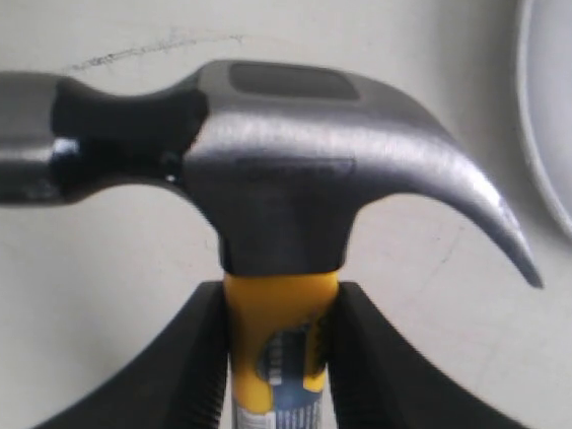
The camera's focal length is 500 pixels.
Prompt: Tell me the distance from the camera to pixel (428,411). In centimetres, please. Round it. Number only.
Response: 7

Prompt: Tell me the distance from the camera to pixel (323,44). In centimetres, please. Round it. Number only.
Response: 17

Prompt: Tell me the distance from the camera to pixel (96,300). In centimetres, please. Round it. Number only.
Response: 20

Prompt: Tell me the distance from the camera to pixel (278,152). In centimetres, please. Round it. Number only.
Response: 7

Prompt: Tell me the distance from the camera to pixel (51,18). In centimetres, please. Round it. Number only.
Response: 17

Prompt: Tell me the distance from the camera to pixel (369,320). In centimetres, please. Round it. Number only.
Response: 10

